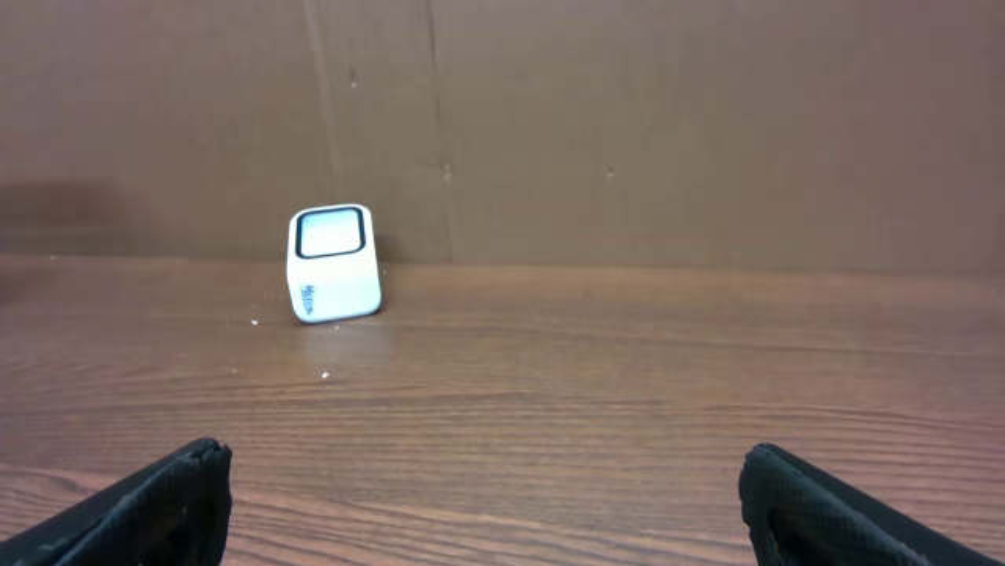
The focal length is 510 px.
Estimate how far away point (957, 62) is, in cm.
47.6
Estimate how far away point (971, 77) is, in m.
0.479
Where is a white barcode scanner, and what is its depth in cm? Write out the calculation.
Position in the image: (333, 272)
Opposite edges: (287, 269), (376, 256)
Apparent span = sqrt((376 - 287)^2 + (269 - 256)^2) = 90 px
Actual span: about 8.8 cm
Depth = focal length * actual span / apparent span = 510 * 8.8 / 90 = 49.9 cm
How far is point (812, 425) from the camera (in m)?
0.360
